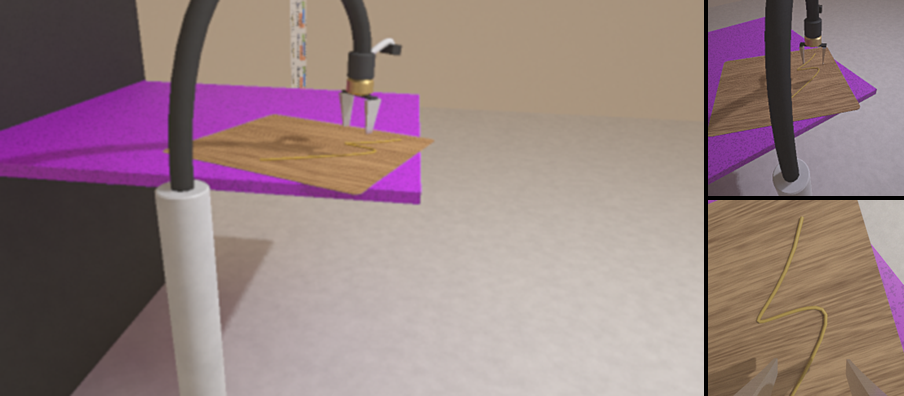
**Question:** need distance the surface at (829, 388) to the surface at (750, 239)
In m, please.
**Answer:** 0.229 metres

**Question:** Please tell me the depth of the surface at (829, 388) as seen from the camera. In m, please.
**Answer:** 0.225 metres

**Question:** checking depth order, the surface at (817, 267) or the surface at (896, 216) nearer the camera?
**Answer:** The surface at (817, 267)

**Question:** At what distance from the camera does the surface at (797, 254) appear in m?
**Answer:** 0.207 metres

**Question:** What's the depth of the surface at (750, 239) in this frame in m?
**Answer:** 0.209 metres

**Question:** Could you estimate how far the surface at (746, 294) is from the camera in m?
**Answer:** 0.218 metres

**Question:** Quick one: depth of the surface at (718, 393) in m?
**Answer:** 0.237 metres

